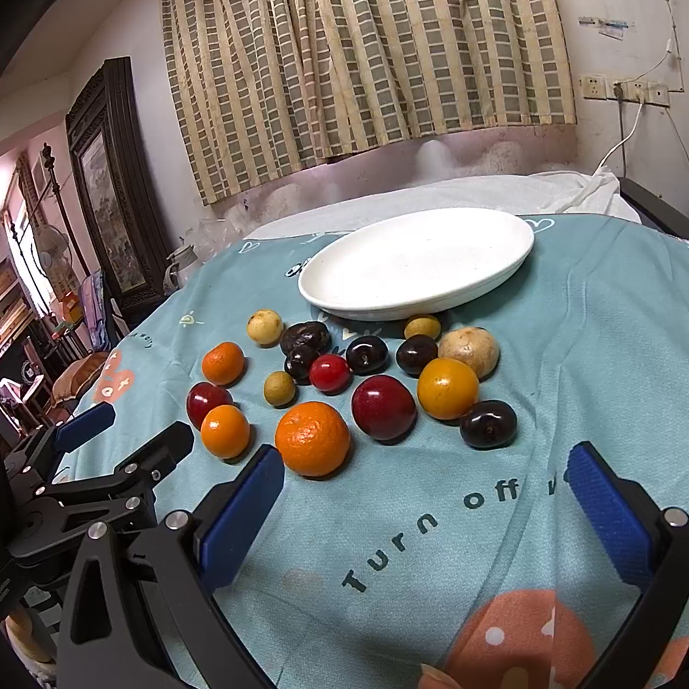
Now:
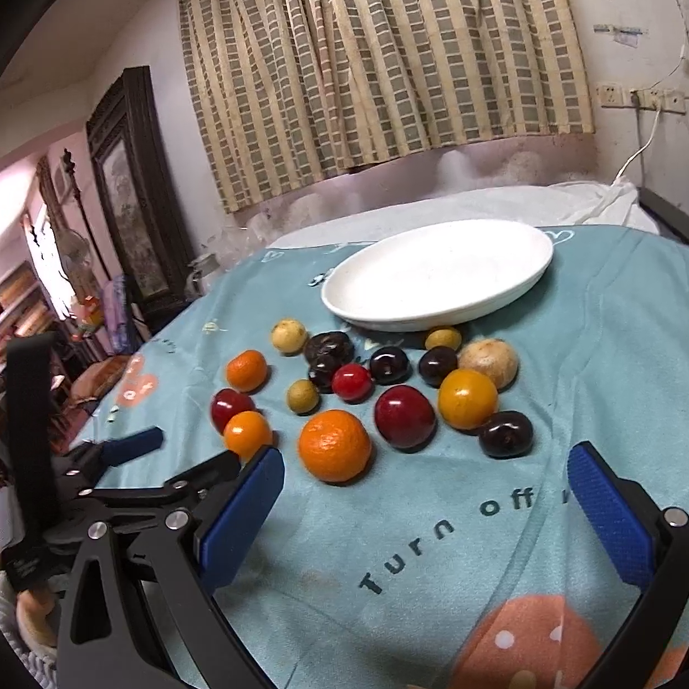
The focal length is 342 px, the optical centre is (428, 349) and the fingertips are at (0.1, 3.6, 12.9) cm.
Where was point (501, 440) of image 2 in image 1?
[484, 430]
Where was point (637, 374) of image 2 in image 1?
[622, 362]
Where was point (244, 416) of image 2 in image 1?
[220, 410]
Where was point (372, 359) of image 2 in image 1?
[350, 349]
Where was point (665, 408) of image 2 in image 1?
[653, 397]
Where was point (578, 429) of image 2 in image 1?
[563, 418]
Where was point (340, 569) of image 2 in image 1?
[322, 567]
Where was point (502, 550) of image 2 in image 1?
[489, 544]
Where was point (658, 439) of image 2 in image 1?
[646, 428]
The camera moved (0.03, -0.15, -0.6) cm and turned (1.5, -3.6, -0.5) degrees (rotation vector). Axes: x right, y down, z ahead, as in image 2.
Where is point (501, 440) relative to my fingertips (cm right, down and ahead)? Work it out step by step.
Match in image 1: (484, 430)
Lens distortion: small
Corrected for the turn = (484, 430) rotated by (-1.5, 3.6, 0.5) degrees = (506, 441)
Shift in x = 506 - 501 = 5 px, too small to triangulate
Estimated depth: about 17.9 cm
Right of the camera: about 4.0 cm
Down from the camera: about 5.0 cm
From the fingertips = (right, down, depth) - fingertips = (4.0, 5.0, 17.9) - (0.1, 3.6, 12.9) = (3.9, 1.4, 5.0) cm
Is that point where the fingertips would close? no
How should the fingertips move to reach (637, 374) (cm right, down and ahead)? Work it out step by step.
Match in image 1: (622, 362)
Lens distortion: too large to triangulate
Estimated depth: about 18.5 cm
Right of the camera: about 13.1 cm
Down from the camera: about 1.6 cm
From the fingertips = (right, down, depth) - fingertips = (13.1, 1.6, 18.5) - (0.1, 3.6, 12.9) = (13.0, -2.0, 5.6) cm
Is that point where the fingertips would close? no
